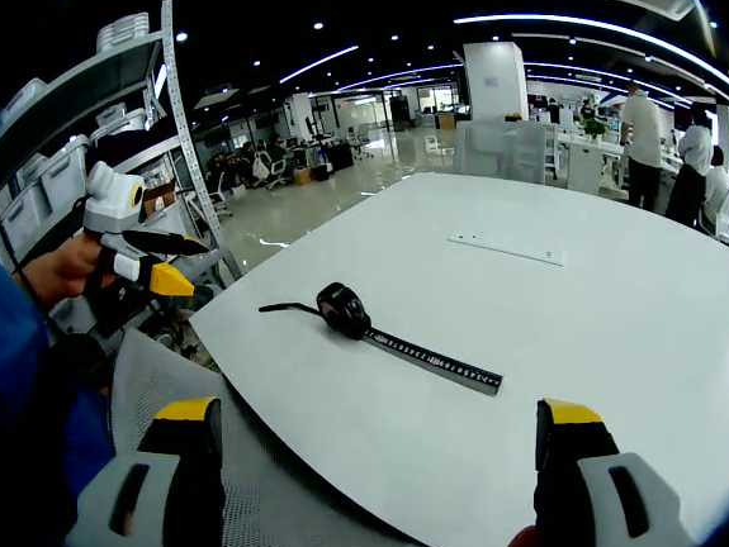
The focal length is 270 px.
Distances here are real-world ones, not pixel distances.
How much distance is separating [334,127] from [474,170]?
18.435ft

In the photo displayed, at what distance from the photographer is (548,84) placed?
3.964 m

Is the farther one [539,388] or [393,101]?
[393,101]

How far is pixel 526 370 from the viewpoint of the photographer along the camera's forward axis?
31.9cm

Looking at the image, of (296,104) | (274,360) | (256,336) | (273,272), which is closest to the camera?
(274,360)

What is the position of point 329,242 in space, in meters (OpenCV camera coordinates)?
(-0.104, -0.091, 0.781)

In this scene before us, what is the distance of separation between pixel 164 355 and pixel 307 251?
1.650ft

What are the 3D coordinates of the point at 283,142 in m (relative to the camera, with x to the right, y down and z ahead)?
(-1.874, -3.017, 5.478)

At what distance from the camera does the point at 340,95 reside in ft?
18.161

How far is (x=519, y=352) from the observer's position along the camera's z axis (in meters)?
0.348

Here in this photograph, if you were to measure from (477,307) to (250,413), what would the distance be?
432 mm

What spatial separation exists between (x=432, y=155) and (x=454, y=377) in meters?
5.220

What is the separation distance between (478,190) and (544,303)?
64.8 cm

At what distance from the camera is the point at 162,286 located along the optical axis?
0.683 feet

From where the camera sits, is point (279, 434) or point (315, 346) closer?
point (279, 434)

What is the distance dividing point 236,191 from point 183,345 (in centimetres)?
508.5

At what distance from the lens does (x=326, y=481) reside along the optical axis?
25.7 centimetres

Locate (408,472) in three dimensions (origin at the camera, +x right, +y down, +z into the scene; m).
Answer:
(0.050, 0.231, 0.247)

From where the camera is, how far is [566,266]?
477mm

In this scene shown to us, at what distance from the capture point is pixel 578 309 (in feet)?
1.231

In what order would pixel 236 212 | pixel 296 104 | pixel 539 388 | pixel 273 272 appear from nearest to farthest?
pixel 539 388
pixel 273 272
pixel 236 212
pixel 296 104

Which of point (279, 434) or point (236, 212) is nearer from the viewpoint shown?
point (279, 434)

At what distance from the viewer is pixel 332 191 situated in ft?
13.195
